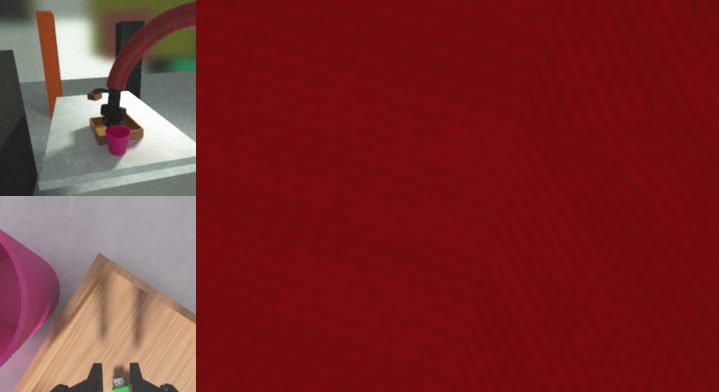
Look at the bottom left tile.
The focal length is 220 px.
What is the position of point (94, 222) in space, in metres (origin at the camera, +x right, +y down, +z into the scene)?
(-0.002, -0.054, 0.170)

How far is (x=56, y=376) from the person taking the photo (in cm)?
18.1

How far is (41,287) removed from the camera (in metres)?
0.127

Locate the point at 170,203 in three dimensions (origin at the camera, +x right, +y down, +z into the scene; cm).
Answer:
(5.3, -6.7, 15.9)

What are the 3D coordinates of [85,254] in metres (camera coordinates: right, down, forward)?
(-0.009, -0.030, 0.173)

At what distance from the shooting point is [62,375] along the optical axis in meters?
0.180

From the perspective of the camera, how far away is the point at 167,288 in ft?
0.536

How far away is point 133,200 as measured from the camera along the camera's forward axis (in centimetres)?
16.4

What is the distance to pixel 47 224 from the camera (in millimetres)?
177

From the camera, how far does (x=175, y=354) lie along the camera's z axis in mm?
162

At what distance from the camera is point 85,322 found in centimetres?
17.4

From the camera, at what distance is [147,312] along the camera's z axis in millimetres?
164
